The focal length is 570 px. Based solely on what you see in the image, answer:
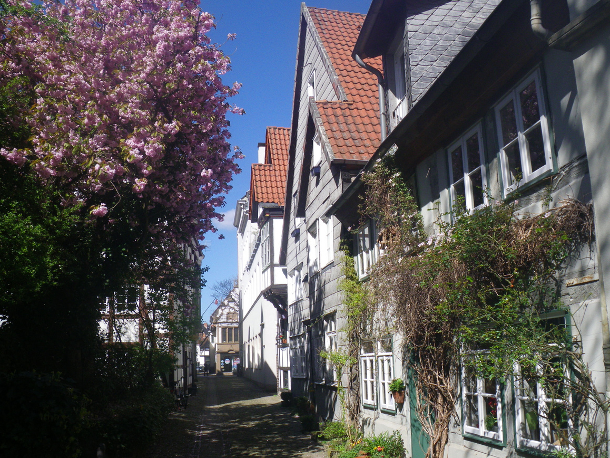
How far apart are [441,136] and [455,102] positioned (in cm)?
88

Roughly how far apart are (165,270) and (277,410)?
8534 mm

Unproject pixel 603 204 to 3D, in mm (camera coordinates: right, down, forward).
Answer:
(2166, -174, 3996)

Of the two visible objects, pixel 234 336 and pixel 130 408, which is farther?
pixel 234 336

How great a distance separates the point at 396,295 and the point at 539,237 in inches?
117

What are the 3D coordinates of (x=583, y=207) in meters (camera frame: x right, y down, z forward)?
(2.37, -0.18, 4.69)

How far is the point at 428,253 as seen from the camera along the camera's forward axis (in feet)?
22.4

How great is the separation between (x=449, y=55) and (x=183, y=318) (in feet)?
39.2

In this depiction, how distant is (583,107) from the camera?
4263mm

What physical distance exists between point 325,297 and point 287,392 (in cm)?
799

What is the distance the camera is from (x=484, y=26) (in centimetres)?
569

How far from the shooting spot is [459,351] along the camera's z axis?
6.99 meters

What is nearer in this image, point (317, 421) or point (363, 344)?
point (363, 344)

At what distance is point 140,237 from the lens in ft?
37.3

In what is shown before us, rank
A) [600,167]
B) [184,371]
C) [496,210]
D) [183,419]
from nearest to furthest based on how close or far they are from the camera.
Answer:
[600,167] → [496,210] → [183,419] → [184,371]

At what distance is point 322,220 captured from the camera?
1408cm

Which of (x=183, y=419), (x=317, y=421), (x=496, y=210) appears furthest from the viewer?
(x=183, y=419)

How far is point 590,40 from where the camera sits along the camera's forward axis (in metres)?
4.22

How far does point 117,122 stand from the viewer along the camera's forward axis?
1020cm

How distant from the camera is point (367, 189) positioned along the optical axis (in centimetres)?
978

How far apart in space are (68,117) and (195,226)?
3.68m

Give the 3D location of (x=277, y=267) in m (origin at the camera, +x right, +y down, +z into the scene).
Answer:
(-1.11, 1.58, 23.51)

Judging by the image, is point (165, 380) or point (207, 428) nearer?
point (207, 428)
